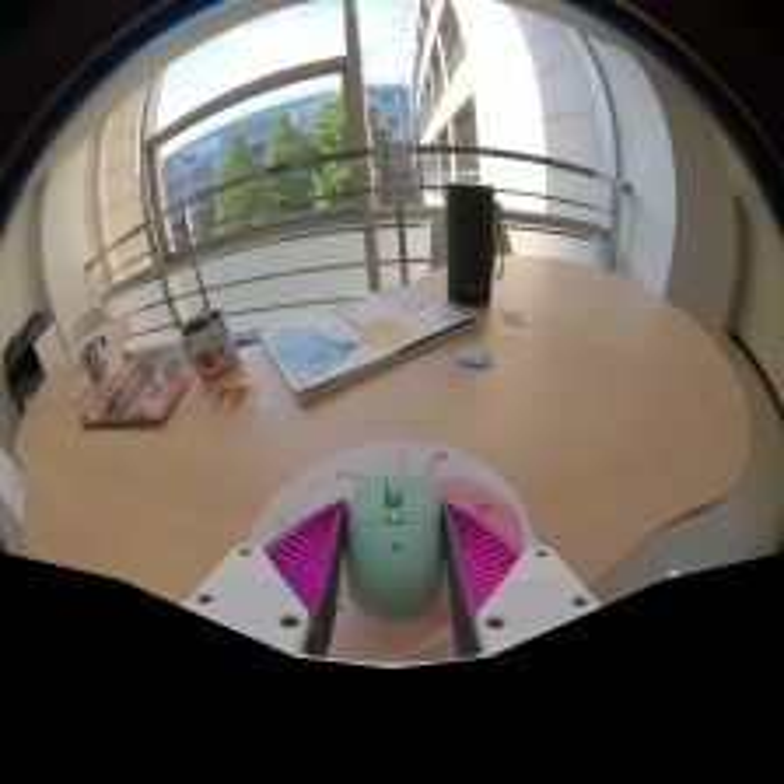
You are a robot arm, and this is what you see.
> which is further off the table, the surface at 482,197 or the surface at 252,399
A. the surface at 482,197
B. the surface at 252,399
A
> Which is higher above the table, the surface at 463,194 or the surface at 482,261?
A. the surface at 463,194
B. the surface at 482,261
A
